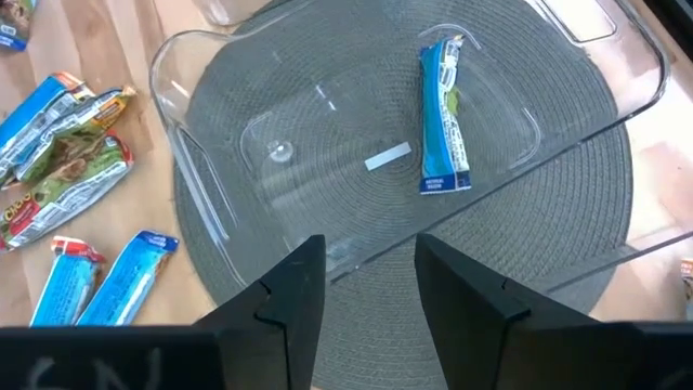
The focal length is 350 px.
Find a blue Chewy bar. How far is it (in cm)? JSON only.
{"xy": [446, 164], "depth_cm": 26.0}
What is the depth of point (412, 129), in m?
0.295
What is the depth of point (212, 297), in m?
0.275
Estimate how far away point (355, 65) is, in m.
0.312
